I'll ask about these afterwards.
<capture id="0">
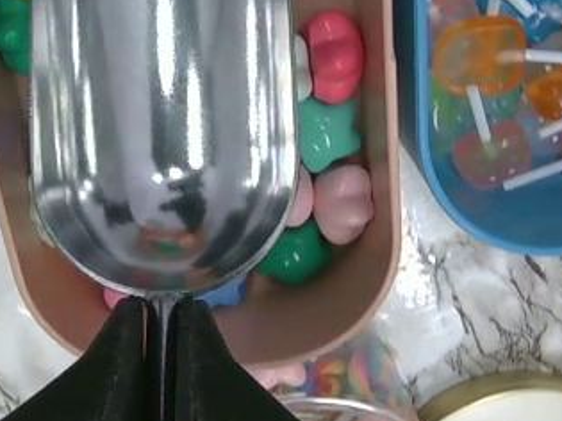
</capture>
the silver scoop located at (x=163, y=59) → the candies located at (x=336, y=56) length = 0.070 m
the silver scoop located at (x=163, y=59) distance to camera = 0.123 m
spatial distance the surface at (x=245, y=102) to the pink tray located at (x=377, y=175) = 0.075 m
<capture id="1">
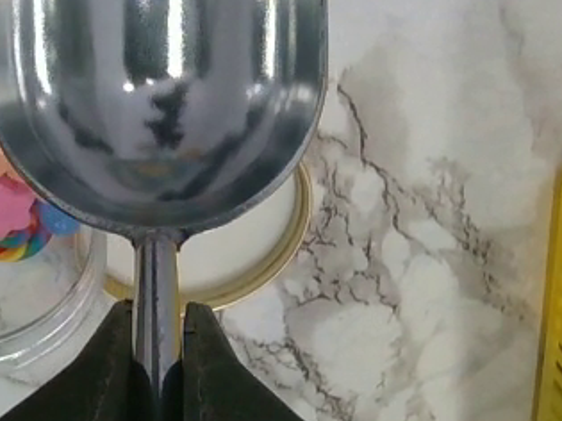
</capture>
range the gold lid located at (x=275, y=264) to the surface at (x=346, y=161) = 0.048 m
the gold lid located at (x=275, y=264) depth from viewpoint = 0.274 m
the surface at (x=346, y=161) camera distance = 0.270 m
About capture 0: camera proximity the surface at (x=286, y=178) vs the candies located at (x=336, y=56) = The surface at (x=286, y=178)
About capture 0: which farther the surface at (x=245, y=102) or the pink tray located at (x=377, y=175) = The pink tray located at (x=377, y=175)
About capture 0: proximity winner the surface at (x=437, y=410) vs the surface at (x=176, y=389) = The surface at (x=176, y=389)
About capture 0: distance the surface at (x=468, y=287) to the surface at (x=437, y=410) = 0.047 m
